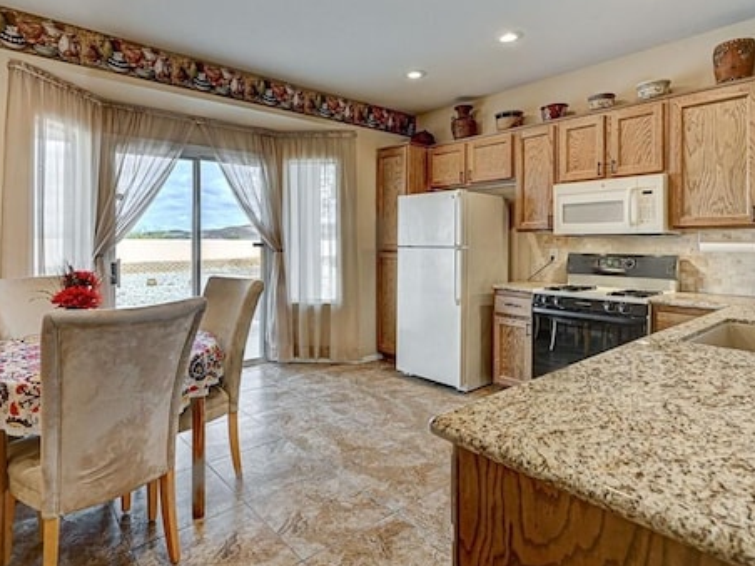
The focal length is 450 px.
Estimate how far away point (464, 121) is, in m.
4.320
